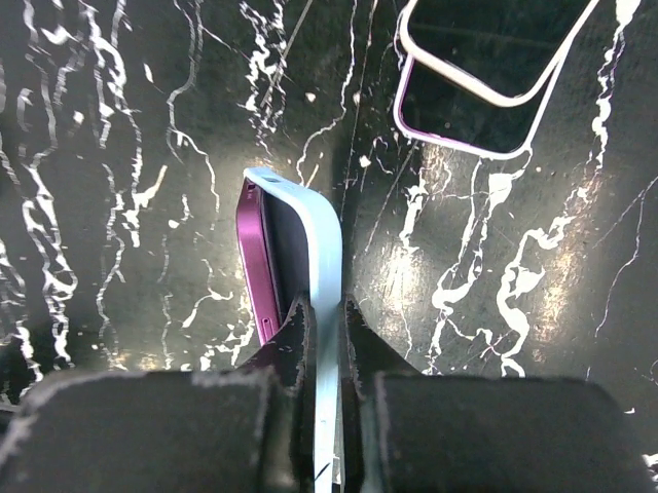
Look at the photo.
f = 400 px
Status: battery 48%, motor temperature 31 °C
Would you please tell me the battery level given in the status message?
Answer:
48%
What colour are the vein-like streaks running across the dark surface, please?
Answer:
White
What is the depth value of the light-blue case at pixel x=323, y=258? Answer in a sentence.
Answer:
The distance between the lens and the light-blue case at pixel x=323, y=258 is 0.122 metres.
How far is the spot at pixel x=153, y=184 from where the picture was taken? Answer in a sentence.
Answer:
The spot at pixel x=153, y=184 is at a depth of 0.267 metres.
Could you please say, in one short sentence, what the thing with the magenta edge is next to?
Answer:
The thing with the magenta edge is next to the light-blue case wall, on its left.
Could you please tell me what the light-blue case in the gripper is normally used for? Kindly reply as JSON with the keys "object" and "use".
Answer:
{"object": "light-blue case", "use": "protecting a phone"}
